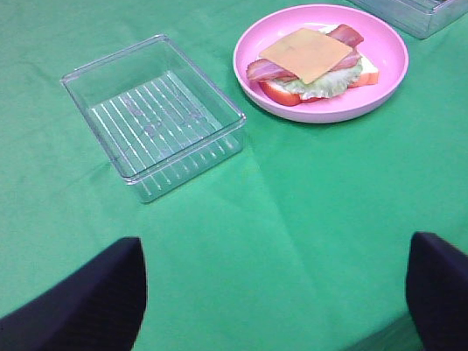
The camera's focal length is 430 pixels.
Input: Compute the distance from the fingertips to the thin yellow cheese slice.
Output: approx. 0.421 metres
